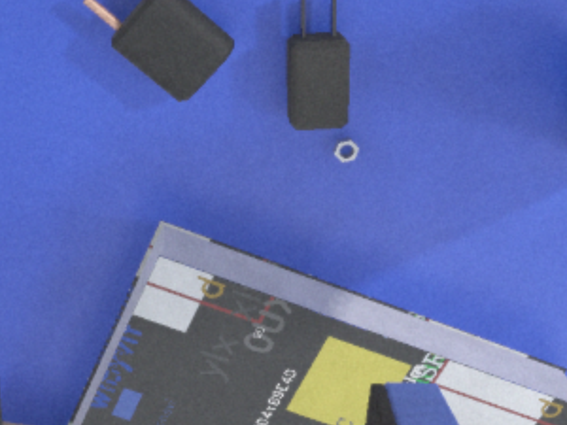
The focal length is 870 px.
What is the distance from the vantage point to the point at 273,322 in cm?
39.8

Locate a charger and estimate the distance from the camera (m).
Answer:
(318, 76), 0.365 m

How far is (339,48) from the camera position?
1.181 ft

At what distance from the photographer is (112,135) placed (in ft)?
1.264

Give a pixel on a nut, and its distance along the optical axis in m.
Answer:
(346, 142), 0.395 m

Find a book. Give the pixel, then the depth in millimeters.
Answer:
(282, 410), 422 millimeters

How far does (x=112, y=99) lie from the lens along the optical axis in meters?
0.378
